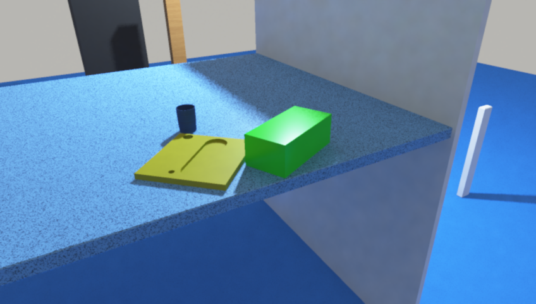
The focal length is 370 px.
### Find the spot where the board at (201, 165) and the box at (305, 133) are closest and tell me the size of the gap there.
roughly 0.7 centimeters

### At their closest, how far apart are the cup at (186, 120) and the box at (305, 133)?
roughly 20.8 centimeters

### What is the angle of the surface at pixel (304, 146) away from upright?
roughly 0°

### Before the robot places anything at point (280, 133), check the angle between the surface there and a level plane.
roughly 0°

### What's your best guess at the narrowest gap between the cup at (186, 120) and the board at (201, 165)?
roughly 2.4 centimeters

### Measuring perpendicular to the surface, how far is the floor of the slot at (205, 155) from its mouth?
roughly 0.7 centimeters

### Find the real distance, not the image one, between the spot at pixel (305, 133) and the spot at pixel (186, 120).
roughly 31.4 centimeters

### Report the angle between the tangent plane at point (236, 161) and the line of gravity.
roughly 89°

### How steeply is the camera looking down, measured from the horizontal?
roughly 27°

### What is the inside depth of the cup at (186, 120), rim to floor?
roughly 5.8 centimeters

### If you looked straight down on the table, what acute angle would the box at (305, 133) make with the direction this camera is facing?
roughly 35°

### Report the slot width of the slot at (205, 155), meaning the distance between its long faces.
roughly 5.0 centimeters

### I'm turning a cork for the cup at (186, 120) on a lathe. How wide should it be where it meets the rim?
roughly 4.3 centimeters

